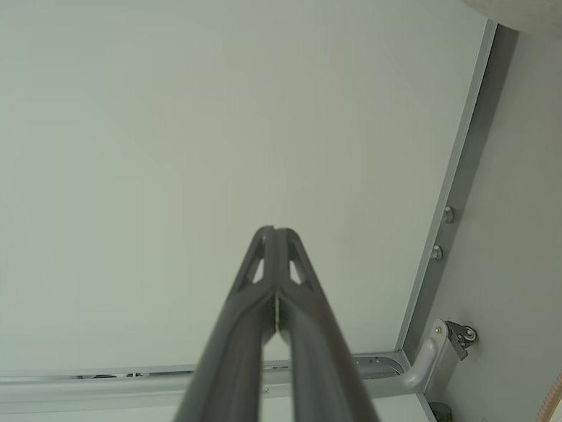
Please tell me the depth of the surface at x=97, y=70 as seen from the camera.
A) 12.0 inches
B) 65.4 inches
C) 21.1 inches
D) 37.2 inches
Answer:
C
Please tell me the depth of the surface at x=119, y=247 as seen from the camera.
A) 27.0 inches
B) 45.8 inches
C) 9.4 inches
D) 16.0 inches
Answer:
A
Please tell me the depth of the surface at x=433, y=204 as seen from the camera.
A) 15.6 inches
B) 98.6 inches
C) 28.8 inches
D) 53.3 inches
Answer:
C
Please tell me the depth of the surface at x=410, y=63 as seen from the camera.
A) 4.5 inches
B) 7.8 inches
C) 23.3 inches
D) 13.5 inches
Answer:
C
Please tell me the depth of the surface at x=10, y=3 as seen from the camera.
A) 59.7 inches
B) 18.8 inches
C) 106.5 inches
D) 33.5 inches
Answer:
B
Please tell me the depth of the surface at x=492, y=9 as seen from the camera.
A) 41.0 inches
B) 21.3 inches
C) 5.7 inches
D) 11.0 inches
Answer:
D
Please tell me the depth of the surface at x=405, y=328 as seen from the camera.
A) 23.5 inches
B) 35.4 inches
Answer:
B
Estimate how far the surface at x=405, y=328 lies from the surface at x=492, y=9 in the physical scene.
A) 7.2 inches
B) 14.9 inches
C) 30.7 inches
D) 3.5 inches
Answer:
C
